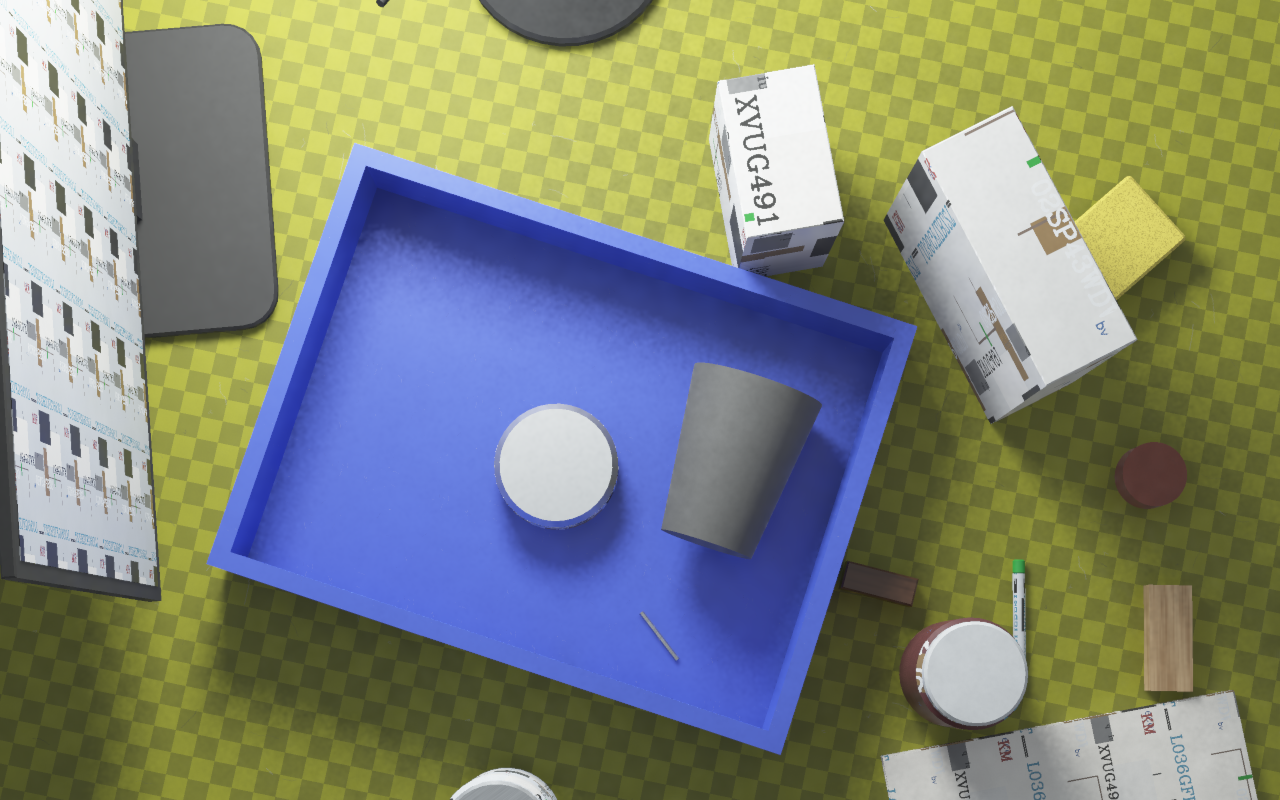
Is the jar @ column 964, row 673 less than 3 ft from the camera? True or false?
False
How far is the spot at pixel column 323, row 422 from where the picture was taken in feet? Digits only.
5.4
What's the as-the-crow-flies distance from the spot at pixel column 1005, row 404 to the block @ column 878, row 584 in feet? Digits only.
0.5
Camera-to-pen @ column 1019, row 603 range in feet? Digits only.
5.3
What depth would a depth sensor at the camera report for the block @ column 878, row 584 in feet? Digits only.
5.3
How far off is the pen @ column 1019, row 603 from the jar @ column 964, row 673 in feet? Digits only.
0.4
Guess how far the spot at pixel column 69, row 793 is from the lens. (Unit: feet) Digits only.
5.3
